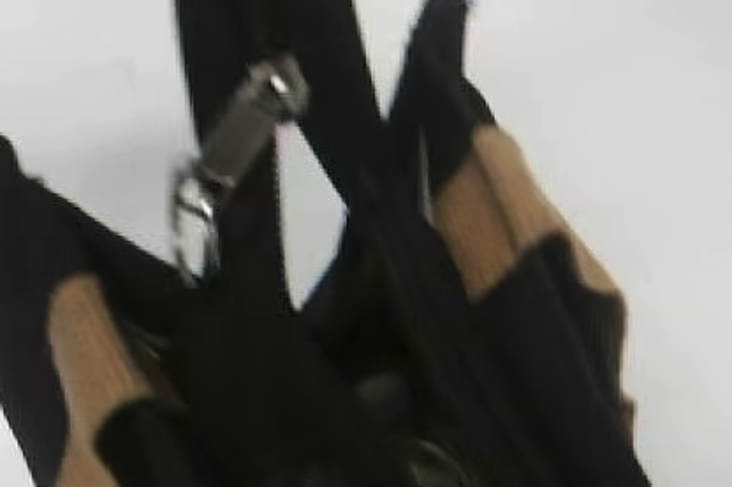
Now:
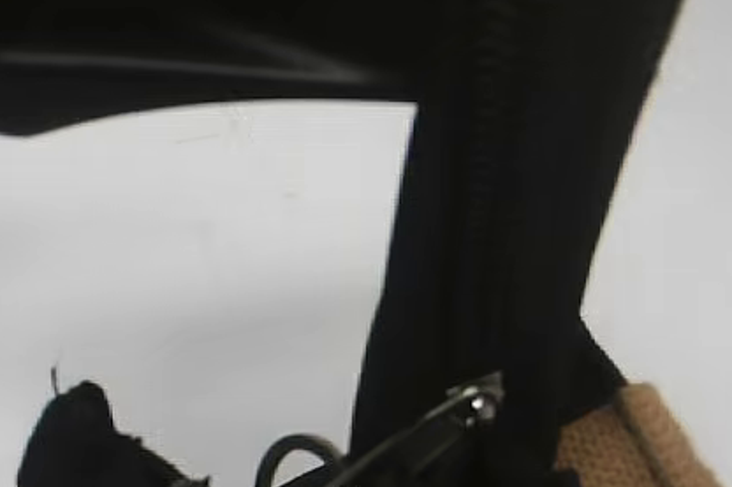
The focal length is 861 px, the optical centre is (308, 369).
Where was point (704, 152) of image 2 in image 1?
out of view
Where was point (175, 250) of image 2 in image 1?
[109, 98]
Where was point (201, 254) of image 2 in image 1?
[136, 100]
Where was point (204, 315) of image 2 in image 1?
[143, 161]
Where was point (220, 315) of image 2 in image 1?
[159, 160]
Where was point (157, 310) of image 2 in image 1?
[95, 159]
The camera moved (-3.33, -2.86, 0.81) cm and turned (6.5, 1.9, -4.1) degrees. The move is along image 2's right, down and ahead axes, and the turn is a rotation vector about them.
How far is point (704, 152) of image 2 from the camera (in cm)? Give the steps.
Same point in image 1: out of view, so can't triangulate
Estimated depth: about 42.3 cm
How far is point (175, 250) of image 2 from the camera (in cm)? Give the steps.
Same point in image 1: (109, 98)
Lens distortion: small
Without the rotation = (109, 98) rotated by (-6.5, -1.9, 4.1) degrees = (101, 186)
Parallax in x = 101 - 175 = -74 px
Pixels from centre = 101 - 308 = -207 px
Depth = (focal length * move right - pixels from centre * move ahead) / parallax = (861 * (-3.33) - (-207) * 0.81) / (-74) = (-2867.13 - (-167.67)) / (-74) = -2699.46 / (-74) = 36.5 cm
